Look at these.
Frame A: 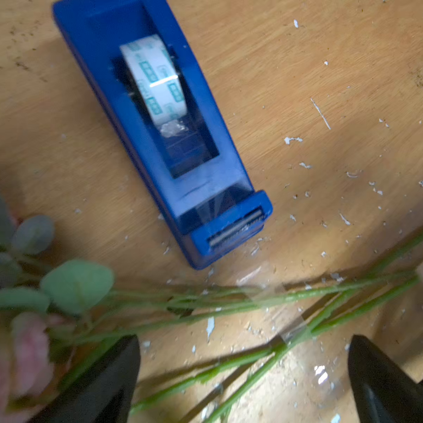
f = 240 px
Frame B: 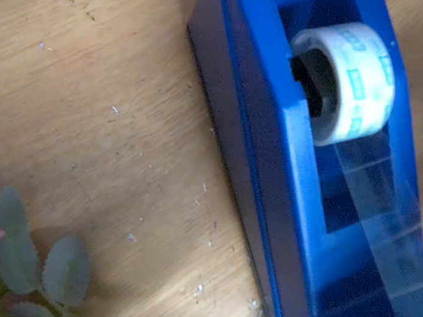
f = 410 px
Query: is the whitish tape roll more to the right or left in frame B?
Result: Right.
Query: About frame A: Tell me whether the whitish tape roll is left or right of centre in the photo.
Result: Left.
